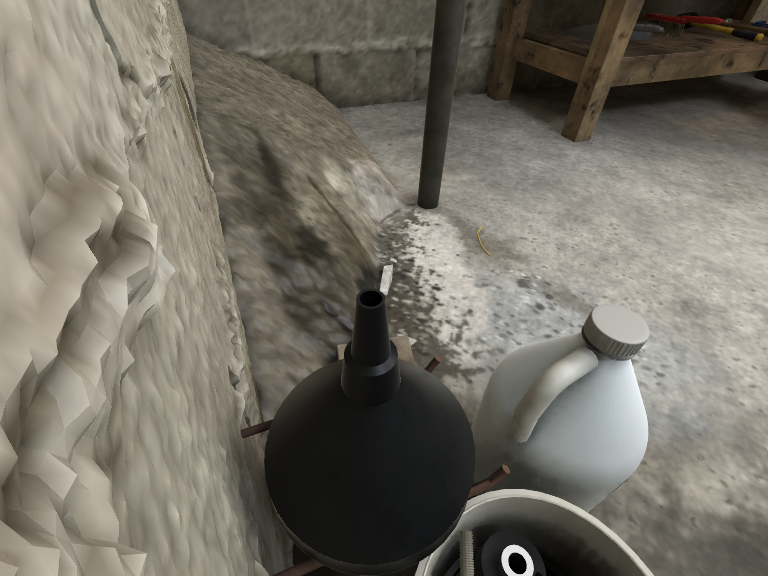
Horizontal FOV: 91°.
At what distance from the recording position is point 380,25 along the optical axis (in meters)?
1.36

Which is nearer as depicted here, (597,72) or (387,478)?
(387,478)

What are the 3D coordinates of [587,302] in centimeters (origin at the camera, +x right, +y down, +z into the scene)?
(38.5, 2.7, 71.2)

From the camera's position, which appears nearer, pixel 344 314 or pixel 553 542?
pixel 553 542

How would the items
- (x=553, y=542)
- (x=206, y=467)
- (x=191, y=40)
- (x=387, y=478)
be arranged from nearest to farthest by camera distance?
1. (x=206, y=467)
2. (x=387, y=478)
3. (x=553, y=542)
4. (x=191, y=40)

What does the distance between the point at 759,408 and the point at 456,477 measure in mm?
596

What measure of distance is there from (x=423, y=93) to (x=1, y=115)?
1.71 m

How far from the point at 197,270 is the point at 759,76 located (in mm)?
2920

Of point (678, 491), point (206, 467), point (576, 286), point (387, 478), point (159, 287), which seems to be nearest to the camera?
point (159, 287)

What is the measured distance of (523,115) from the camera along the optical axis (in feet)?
4.86

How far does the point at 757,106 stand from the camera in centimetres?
163.8

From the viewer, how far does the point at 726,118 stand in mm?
1511

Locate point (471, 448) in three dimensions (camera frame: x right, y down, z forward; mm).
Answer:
(63, 116, 271)

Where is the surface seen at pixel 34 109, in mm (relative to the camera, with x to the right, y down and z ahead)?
(-88, -45, 95)

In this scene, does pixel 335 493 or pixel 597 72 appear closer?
pixel 335 493

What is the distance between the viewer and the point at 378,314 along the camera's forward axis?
0.587ft

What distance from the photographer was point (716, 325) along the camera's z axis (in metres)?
0.68

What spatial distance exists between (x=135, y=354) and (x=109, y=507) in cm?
6.3

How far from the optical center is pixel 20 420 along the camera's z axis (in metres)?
0.06

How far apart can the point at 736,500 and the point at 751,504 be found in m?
0.02

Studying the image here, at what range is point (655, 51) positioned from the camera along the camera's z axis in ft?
4.05

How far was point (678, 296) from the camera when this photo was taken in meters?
0.73

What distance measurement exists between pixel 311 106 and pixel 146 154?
1038mm
